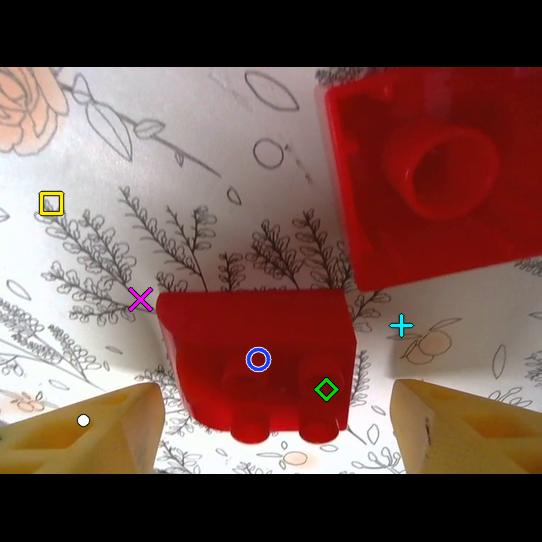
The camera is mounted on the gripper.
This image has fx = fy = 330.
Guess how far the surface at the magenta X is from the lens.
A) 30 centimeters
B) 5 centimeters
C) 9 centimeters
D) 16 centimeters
C
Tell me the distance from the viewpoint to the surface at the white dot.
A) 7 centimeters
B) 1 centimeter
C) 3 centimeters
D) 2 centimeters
A
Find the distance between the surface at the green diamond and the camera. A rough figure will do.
7 centimeters
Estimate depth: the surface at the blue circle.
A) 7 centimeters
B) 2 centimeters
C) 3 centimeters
A
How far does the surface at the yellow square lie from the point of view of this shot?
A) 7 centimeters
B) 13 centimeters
A
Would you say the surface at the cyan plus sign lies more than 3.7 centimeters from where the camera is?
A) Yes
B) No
A
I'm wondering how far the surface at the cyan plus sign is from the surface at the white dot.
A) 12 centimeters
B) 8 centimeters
B
